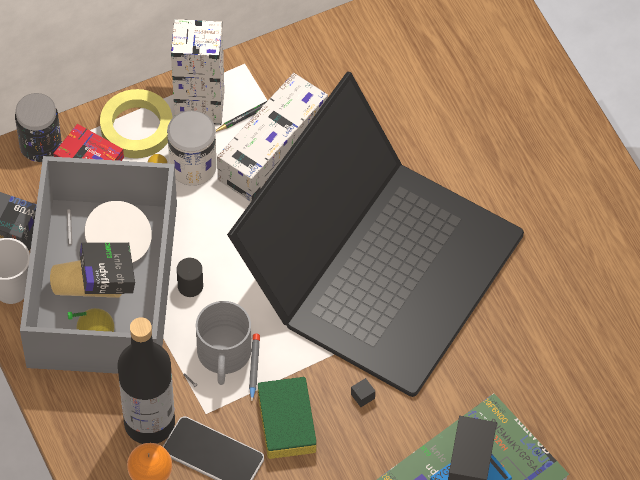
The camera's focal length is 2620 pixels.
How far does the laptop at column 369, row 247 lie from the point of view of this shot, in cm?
403 cm
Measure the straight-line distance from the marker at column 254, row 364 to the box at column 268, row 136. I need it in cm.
37 cm
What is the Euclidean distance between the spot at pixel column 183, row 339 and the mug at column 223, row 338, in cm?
6 cm
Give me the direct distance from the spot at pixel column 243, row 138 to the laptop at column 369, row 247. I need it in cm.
26 cm
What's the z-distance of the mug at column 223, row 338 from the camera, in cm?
396 cm
